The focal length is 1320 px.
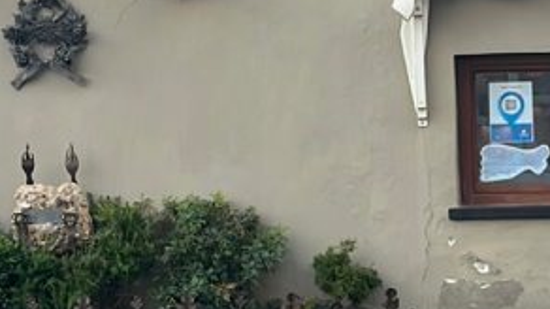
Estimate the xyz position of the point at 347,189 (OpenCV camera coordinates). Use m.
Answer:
(0.43, 0.21, 7.94)

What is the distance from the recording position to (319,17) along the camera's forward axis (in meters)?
7.96

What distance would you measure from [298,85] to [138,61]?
0.99 metres

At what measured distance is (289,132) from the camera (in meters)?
7.97

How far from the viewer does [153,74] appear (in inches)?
317

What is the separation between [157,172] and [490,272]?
82.2 inches

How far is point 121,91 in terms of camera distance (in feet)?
26.5

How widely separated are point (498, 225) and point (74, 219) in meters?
2.49

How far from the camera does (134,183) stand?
806cm

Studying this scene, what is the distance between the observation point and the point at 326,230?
313 inches

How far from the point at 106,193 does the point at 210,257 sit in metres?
0.87

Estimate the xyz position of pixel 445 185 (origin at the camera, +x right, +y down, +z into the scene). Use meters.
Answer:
(1.01, 0.18, 7.85)

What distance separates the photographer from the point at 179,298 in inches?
296

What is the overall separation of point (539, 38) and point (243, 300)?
91.1 inches

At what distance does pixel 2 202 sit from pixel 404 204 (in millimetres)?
2455

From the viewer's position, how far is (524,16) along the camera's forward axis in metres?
7.80

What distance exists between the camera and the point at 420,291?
786cm

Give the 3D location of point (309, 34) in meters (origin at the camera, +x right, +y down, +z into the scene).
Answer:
(0.21, -0.72, 7.97)
